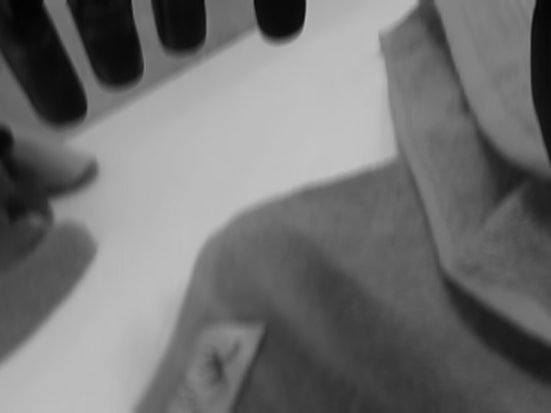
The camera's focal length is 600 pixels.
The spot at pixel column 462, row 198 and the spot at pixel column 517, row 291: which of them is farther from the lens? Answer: spot at pixel column 462, row 198
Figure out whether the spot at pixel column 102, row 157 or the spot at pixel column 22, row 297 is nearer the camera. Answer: spot at pixel column 22, row 297
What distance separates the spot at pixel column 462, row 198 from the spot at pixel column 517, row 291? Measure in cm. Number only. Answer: 6.7
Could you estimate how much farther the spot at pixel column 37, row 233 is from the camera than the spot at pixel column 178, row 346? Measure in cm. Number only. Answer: 13.4
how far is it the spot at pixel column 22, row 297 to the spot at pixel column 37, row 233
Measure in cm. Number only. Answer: 6.3
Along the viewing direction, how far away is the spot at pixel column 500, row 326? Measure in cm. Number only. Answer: 19.9
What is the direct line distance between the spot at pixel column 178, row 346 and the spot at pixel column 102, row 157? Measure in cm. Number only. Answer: 34.5
